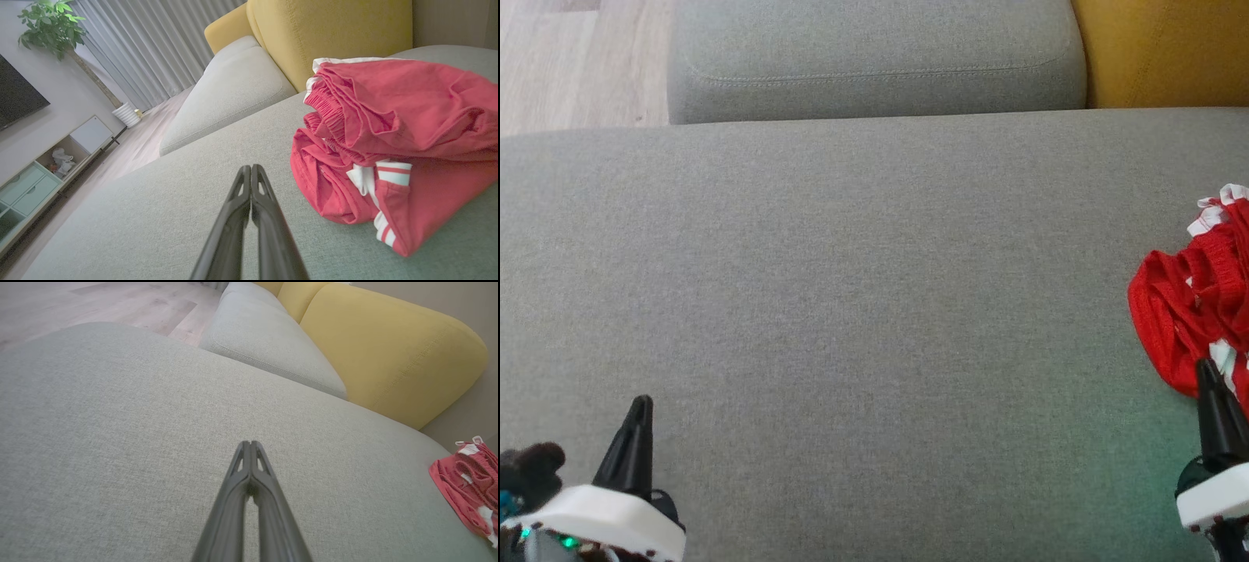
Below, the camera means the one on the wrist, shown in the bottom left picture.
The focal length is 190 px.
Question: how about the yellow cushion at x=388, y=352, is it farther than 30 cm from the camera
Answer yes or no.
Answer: Yes

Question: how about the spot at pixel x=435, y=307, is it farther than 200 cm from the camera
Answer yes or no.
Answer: No

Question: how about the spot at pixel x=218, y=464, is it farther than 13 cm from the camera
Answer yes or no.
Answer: Yes

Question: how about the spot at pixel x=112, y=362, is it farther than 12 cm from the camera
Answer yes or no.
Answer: Yes

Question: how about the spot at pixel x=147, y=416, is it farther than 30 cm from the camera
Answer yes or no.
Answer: No

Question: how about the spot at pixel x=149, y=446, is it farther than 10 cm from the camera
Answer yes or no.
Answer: Yes

